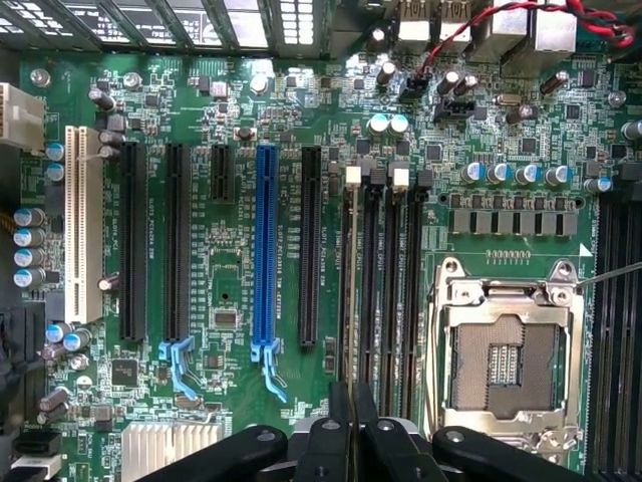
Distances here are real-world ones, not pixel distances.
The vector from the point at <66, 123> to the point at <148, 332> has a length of 107 mm.
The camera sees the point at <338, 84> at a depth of 188 mm.
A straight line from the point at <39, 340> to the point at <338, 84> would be 186 mm long.
